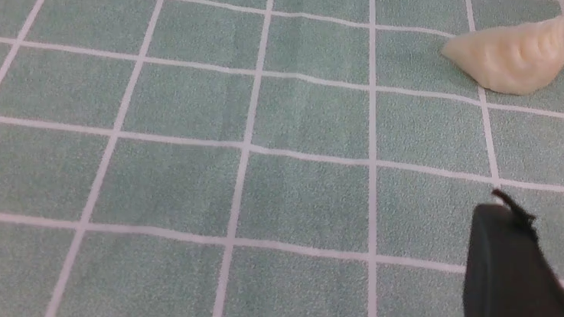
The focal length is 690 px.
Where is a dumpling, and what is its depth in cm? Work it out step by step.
Pixel: (510, 56)
Edge pixels: (503, 27), (515, 94)
Span in pixels = √((515 − 503)² + (94 − 27)²) = 68 px
Physical span ≈ 3.0 cm
Depth = focal length × physical span / span in pixels = 690 × 3.0 / 68 = 30.4 cm
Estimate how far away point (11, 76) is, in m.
0.259
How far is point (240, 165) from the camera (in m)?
0.245
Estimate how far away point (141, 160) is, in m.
0.241
